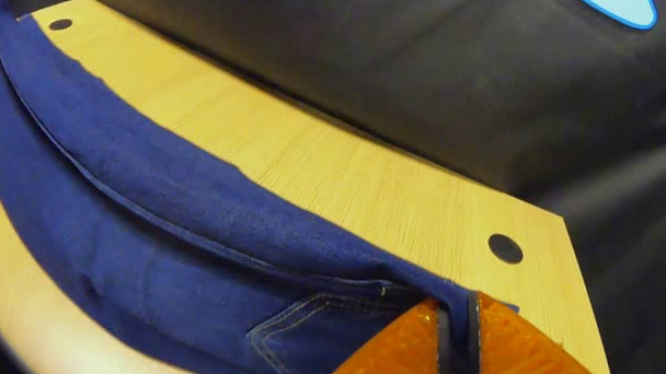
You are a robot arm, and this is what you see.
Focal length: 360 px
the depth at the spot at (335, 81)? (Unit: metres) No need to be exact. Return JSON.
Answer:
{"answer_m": 0.45}
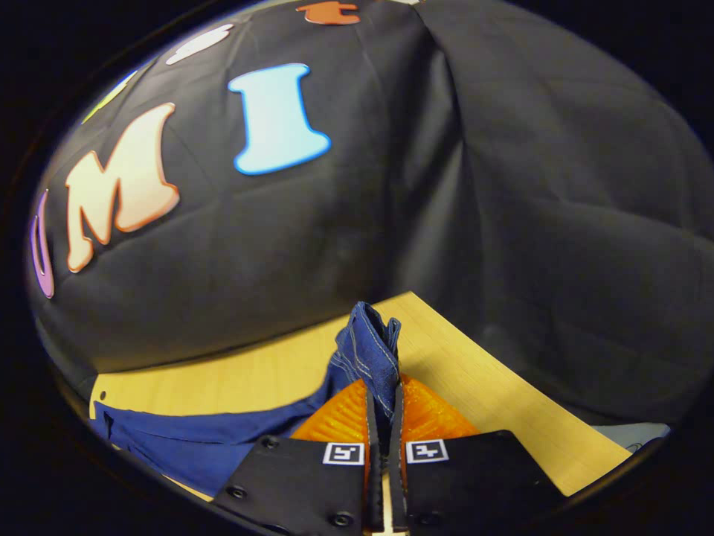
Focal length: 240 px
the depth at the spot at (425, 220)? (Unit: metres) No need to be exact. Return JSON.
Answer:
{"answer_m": 0.53}
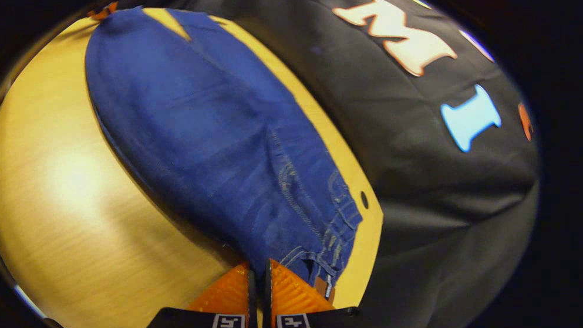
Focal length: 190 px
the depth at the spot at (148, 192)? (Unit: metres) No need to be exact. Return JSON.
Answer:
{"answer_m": 0.12}
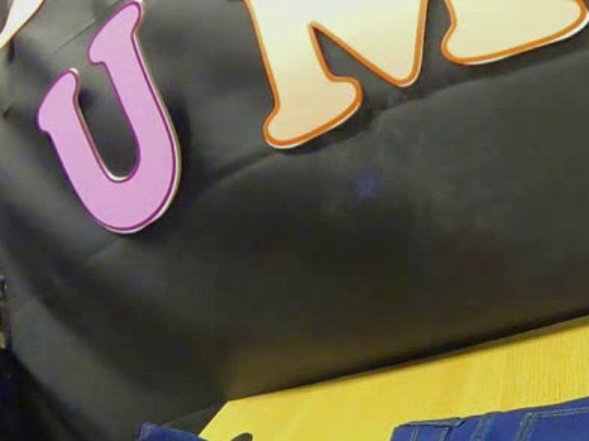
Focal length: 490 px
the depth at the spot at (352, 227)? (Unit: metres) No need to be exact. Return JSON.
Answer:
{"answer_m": 0.53}
